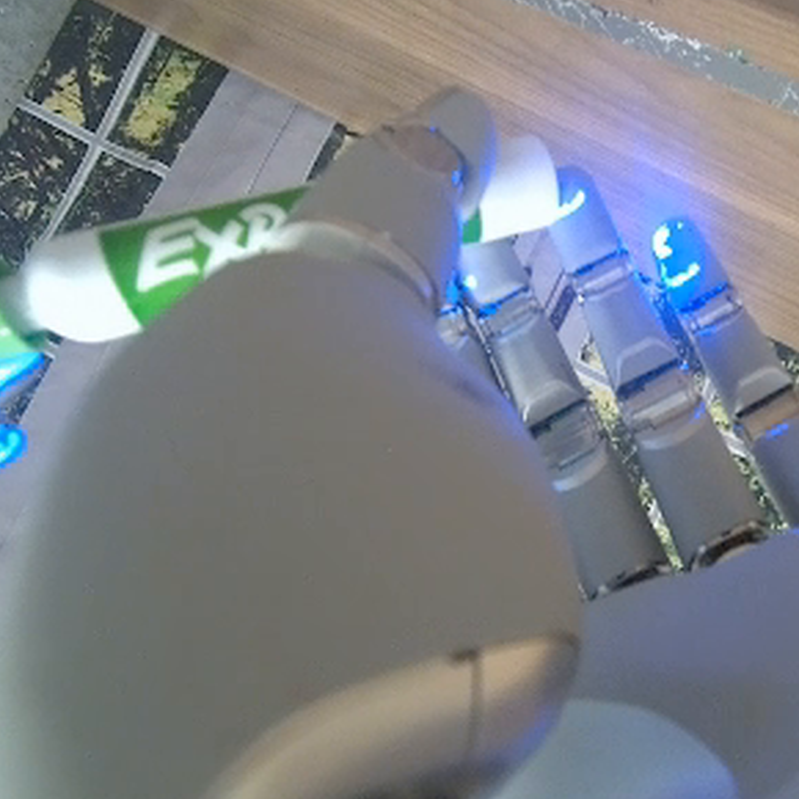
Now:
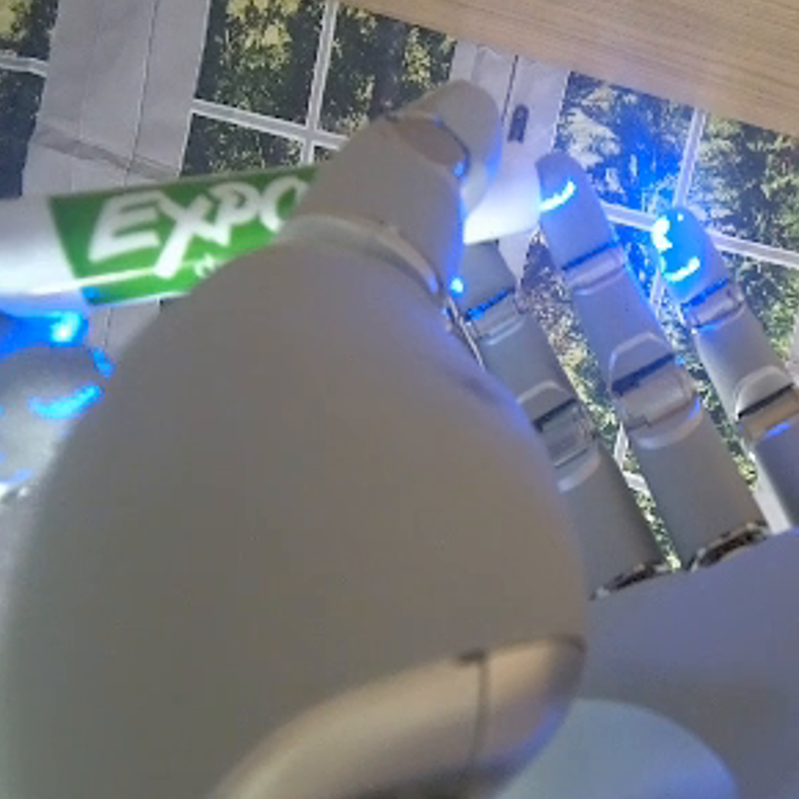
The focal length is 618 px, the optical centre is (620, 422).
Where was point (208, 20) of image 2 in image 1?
[315, 161]
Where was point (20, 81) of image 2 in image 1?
[142, 178]
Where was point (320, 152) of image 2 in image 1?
hidden
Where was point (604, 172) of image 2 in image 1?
hidden
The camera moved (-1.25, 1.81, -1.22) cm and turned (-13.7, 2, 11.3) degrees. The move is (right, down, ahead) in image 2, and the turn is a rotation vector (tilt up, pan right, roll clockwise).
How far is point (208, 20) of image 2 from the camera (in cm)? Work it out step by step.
In image 1: (315, 161)
Lens distortion: small, but non-square pixels can throw off triangulation
Depth by eye ~ 54.8 cm
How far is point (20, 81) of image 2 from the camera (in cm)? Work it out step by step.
In image 1: (142, 178)
Lens distortion: small, but non-square pixels can throw off triangulation
Depth by eye ~ 57.3 cm
